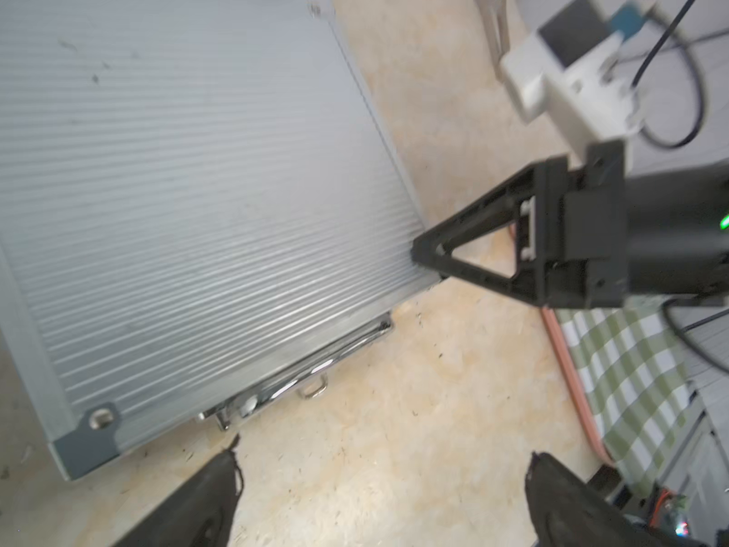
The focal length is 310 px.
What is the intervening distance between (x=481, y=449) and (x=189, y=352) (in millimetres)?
236

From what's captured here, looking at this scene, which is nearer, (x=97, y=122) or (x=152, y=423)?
(x=152, y=423)

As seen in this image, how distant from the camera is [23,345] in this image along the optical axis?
0.10 m

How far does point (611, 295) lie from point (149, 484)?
0.23 meters

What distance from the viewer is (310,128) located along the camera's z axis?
18.4 cm

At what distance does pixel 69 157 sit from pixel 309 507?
201 mm

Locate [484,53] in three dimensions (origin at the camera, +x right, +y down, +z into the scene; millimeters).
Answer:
(165, -282, 427)

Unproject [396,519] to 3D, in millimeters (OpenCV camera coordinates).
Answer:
(22, 157, 203)

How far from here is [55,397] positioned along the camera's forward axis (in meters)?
0.10

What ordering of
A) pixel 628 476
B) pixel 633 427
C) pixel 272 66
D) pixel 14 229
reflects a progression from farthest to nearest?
pixel 633 427 → pixel 628 476 → pixel 272 66 → pixel 14 229

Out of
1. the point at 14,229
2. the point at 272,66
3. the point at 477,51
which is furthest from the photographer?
the point at 477,51

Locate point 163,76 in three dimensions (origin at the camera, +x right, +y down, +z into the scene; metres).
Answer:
(-0.096, -0.088, 0.152)

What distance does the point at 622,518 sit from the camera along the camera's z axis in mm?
61

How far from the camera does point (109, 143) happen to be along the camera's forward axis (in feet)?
0.44

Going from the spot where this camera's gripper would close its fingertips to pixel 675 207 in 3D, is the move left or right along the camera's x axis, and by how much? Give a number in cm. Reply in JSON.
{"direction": "right", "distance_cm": 12.5}

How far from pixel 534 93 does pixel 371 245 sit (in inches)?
4.55

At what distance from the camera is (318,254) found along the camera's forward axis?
0.16 m

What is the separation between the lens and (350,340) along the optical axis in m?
0.17

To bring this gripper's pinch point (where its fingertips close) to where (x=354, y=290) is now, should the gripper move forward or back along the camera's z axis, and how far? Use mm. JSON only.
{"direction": "forward", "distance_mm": 75}

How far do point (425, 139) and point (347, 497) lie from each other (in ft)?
1.00

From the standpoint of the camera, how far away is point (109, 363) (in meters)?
0.11

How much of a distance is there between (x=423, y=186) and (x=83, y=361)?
27.1cm

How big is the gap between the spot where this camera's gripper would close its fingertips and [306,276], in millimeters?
88

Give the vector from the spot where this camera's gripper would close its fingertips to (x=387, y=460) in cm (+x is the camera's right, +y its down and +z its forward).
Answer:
(1.4, 6.9, 11.7)

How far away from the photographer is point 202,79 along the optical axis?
16.1 centimetres

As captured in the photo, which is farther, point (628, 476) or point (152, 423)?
point (628, 476)

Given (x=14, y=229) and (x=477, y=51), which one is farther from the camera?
(x=477, y=51)
